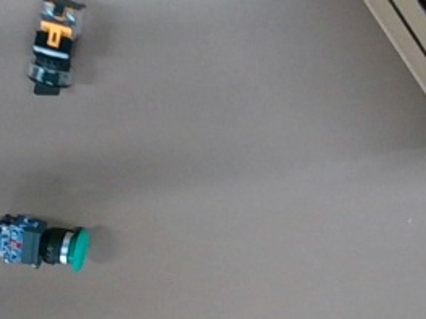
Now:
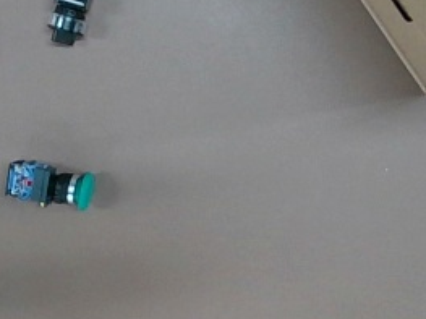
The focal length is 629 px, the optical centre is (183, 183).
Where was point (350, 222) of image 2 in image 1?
[367, 274]
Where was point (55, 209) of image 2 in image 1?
[48, 269]
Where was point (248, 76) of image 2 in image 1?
[257, 124]
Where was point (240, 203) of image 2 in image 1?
[248, 256]
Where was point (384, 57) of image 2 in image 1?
[412, 101]
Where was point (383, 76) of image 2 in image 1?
[409, 122]
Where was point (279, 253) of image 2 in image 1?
[289, 305]
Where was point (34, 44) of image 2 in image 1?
[15, 92]
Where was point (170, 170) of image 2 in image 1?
[172, 224]
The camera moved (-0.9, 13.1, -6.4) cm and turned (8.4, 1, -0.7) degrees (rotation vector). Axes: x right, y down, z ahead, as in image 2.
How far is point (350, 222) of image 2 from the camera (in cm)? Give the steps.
In image 1: (367, 274)
Lens distortion: small
With the camera's turn undone = (367, 274) rotated by (-8.4, -1, 0.7) degrees = (359, 372)
Disparity in y = 372 - 222 = 150 px
Pixels from centre = 372 - 183 = 189 px
Depth = (focal length * move down - pixels from centre * move ahead) / disparity = (629 * 13.1 - 189 * (-6.4)) / 150 = (8239.9 - (-1209.6)) / 150 = 9449.5 / 150 = 63.0 cm
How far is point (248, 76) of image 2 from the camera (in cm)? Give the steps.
In image 1: (257, 124)
Lens distortion: small
With the camera's turn undone = (257, 124) rotated by (-8.4, -1, 0.7) degrees = (246, 217)
Disparity in y = 217 - 76 = 141 px
Pixels from centre = 217 - 183 = 34 px
Depth = (focal length * move down - pixels from centre * move ahead) / disparity = (629 * 13.1 - 34 * (-6.4)) / 141 = (8239.9 - (-217.6)) / 141 = 8457.5 / 141 = 60.0 cm
